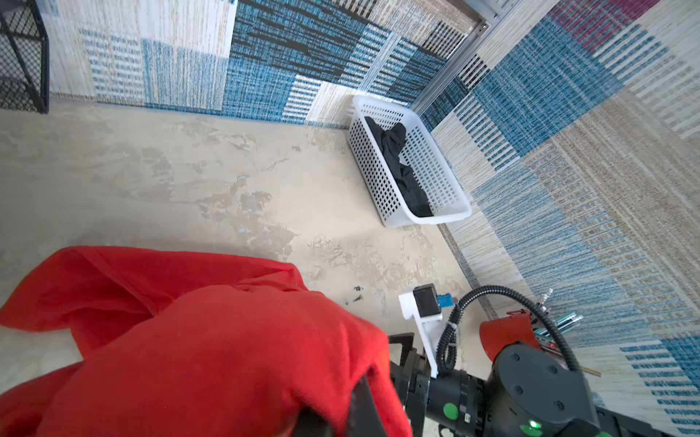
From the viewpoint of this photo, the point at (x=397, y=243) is 0.593 metres away.
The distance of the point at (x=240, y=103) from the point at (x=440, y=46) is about 0.519 metres.
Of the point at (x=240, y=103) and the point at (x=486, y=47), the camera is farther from the point at (x=486, y=47).
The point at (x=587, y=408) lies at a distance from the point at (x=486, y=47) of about 0.715 metres.
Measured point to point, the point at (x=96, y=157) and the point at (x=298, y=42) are 0.386 metres apart.
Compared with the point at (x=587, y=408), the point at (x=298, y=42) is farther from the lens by 0.286 metres.
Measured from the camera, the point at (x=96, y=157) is 0.359 metres away.
